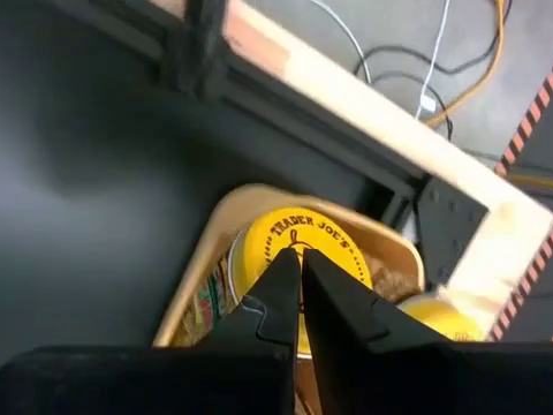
pixel (303, 113) distance from viewpoint = 7 in.
pixel (532, 47) z distance from camera = 53 in.
camera-to-pixel (100, 125) distance = 7 in.
depth at pixel (433, 48) = 47 in.
pixel (479, 243) depth from viewpoint = 11 in.
pixel (536, 235)/pixel (447, 98) farther from lens = Pixel (447, 98).
